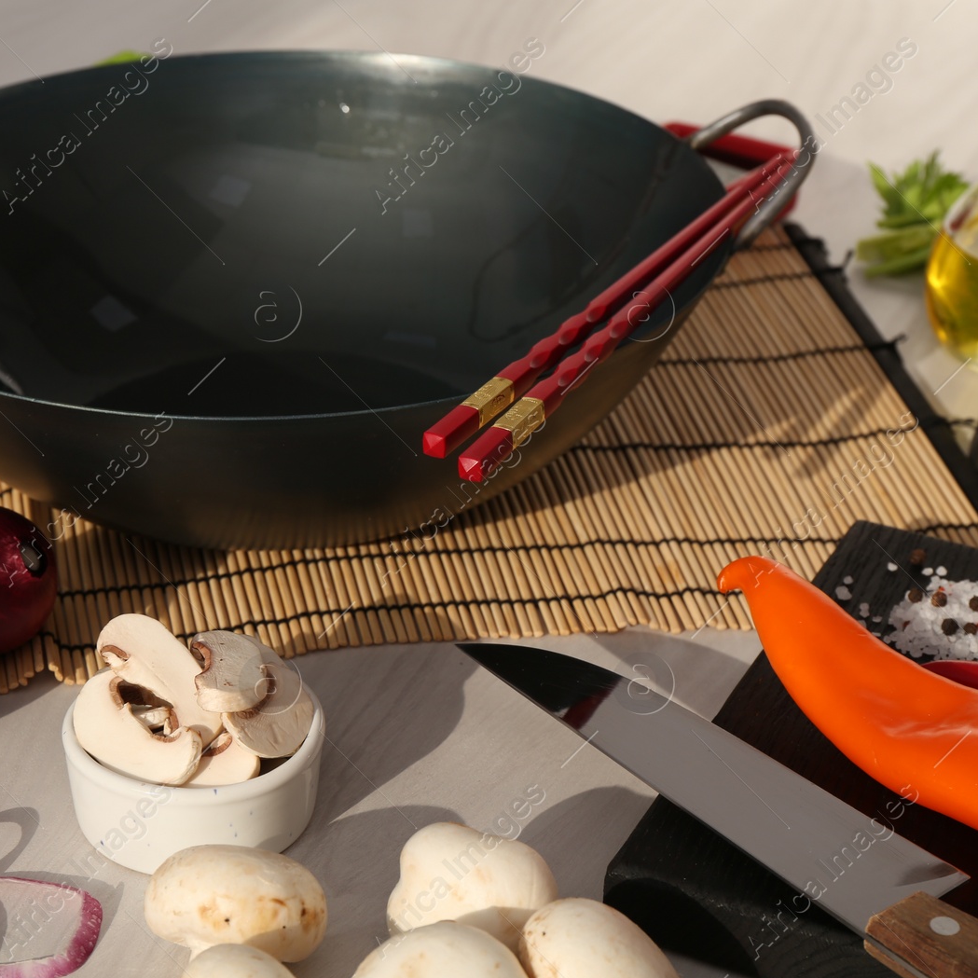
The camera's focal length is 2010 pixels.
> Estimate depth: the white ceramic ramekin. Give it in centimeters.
62.5
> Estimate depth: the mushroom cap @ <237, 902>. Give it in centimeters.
58.8
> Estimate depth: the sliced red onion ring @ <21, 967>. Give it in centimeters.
61.8
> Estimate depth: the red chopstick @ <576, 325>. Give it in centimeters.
71.5
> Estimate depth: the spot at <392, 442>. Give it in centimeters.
67.3
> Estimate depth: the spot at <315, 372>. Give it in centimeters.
83.9
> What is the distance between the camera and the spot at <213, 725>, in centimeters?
62.8
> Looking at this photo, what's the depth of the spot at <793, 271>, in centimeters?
101.7
